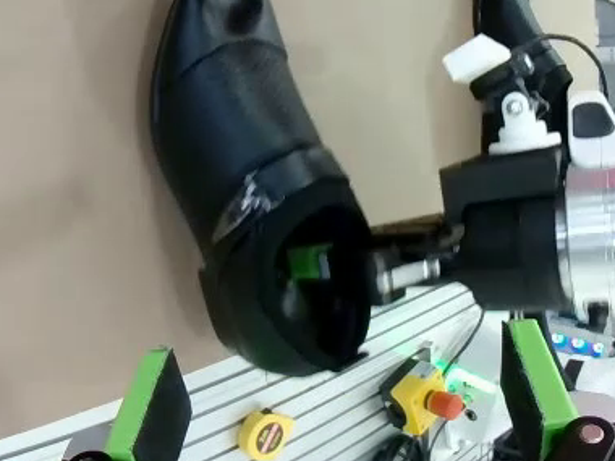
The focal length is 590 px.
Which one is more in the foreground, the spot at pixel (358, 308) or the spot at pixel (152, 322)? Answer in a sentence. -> Depth-wise, of the spot at pixel (358, 308) and the spot at pixel (152, 322), the nearer is the spot at pixel (358, 308).
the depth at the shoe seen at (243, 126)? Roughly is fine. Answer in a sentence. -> The shoe seen at (243, 126) appears at a camera distance of 33 cm.
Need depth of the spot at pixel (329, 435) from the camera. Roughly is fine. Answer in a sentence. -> Relative to the camera, the spot at pixel (329, 435) sits at a depth of 76 cm.
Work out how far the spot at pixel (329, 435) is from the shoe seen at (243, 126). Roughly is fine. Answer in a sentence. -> As the crow flies, the spot at pixel (329, 435) to the shoe seen at (243, 126) is 54 cm.
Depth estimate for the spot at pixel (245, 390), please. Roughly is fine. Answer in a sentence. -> Judging by eye, the spot at pixel (245, 390) is 64 cm from the camera.
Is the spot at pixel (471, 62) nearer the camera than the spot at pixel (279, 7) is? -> yes
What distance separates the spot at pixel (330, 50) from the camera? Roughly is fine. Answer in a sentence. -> The z-distance from the camera to the spot at pixel (330, 50) is 46 cm.
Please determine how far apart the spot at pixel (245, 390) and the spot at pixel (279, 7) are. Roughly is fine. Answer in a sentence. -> As the crow flies, the spot at pixel (245, 390) to the spot at pixel (279, 7) is 42 cm.
